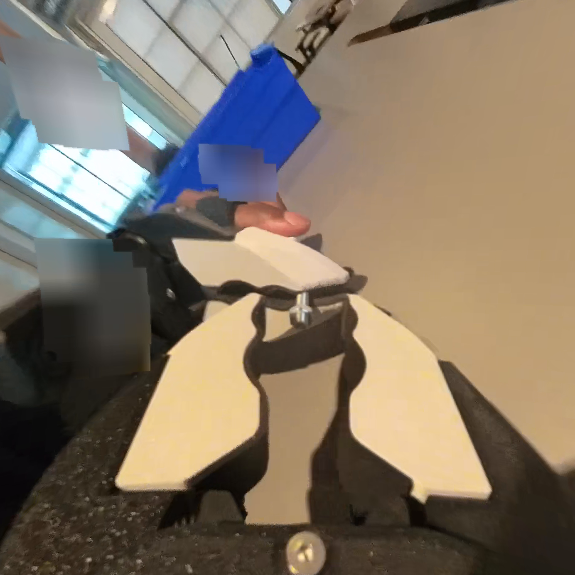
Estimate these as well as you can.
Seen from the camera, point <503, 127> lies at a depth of 0.209 meters.
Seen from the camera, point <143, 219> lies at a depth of 0.187 meters.
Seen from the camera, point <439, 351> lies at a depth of 0.155 meters.
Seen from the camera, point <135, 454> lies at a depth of 0.064 meters.
